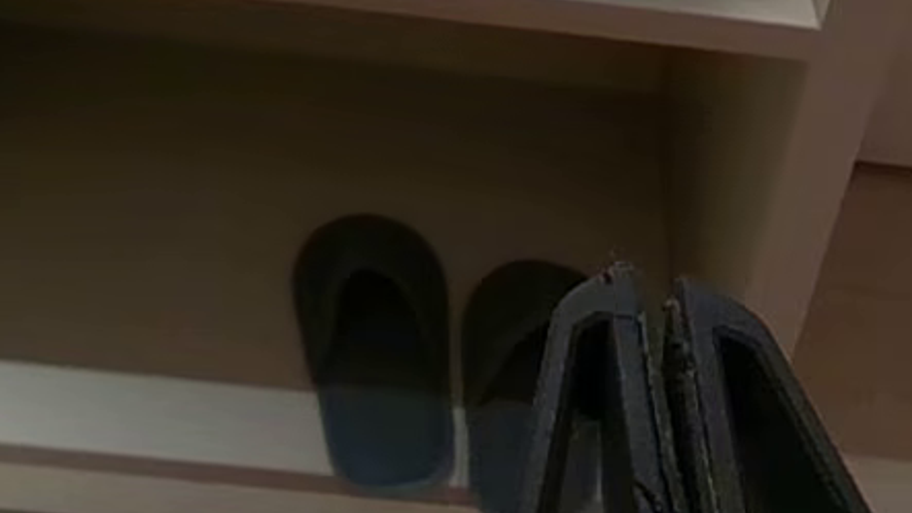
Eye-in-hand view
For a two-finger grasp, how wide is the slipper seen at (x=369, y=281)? About 97 mm across.
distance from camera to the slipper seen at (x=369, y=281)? 922 mm or so.
